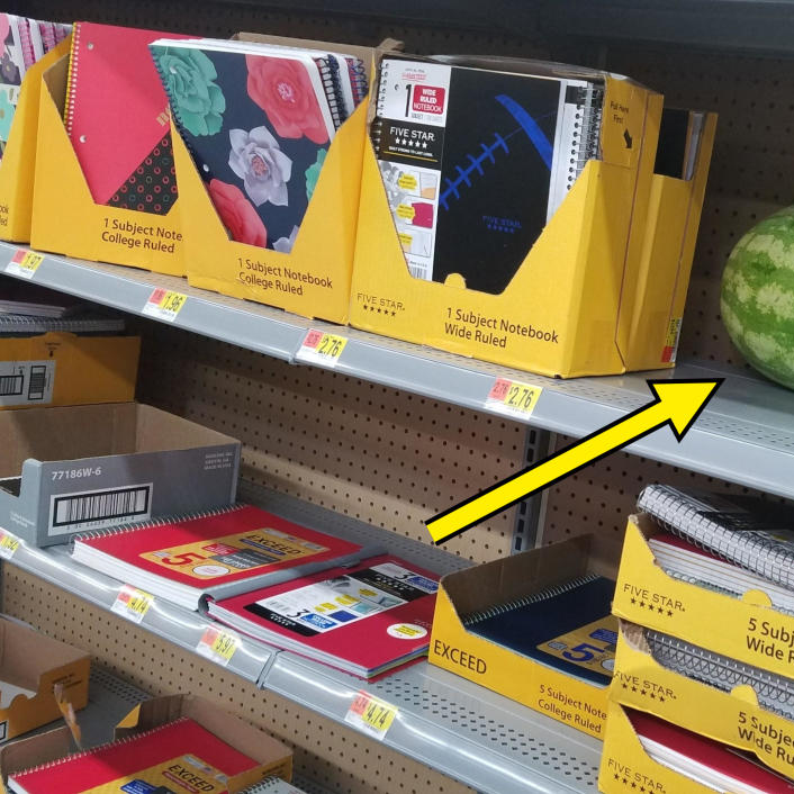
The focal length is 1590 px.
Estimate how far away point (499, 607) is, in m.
1.685
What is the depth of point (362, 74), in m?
1.560
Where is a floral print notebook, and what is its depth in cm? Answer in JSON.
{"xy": [253, 127], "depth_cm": 163.8}
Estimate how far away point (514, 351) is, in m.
1.471
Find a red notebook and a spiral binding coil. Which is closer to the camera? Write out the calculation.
Red notebook: at (211, 555), depth ≈ 183.6 cm
Spiral binding coil: at (770, 557), depth ≈ 136.5 cm
Comparison: 136.5 < 183.6
Closer: spiral binding coil
